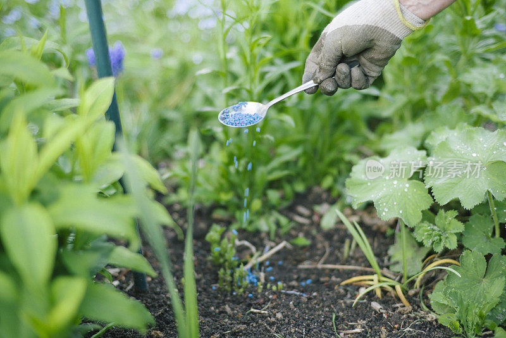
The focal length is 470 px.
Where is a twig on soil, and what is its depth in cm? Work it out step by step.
Location: (345, 268)
Endpoints: (298, 265), (396, 275)
Span in pixels = sqrt((396 - 298)**2 + (275 - 265)**2) = 99 px
Actual span ~ 12.1 cm
Distance = focal length * actual span / span in pixels = 470 * 12.1 / 99 = 57.4 cm
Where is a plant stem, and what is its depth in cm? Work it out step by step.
Location: (403, 249)
Endpoints: (401, 218), (405, 280)
Span in pixels = sqrt((405 - 401)**2 + (280 - 218)**2) = 62 px
Actual span ~ 7.1 cm
Distance = focal length * actual span / span in pixels = 470 * 7.1 / 62 = 53.8 cm
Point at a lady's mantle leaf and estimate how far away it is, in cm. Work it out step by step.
Location: (391, 185)
Endpoints: (351, 175), (431, 198)
Span in pixels = sqrt((431 - 351)**2 + (198 - 175)**2) = 83 px
Actual span ~ 10.1 cm
Distance = focal length * actual span / span in pixels = 470 * 10.1 / 83 = 57.2 cm
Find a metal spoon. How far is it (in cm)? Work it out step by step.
Location: (258, 109)
Endpoints: (221, 123), (358, 63)
Span in pixels = sqrt((358 - 221)**2 + (123 - 63)**2) = 150 px
Actual span ~ 18.0 cm
Distance = focal length * actual span / span in pixels = 470 * 18.0 / 150 = 56.4 cm
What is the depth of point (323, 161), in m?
0.75
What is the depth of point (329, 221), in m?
0.68
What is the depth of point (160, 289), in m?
0.56
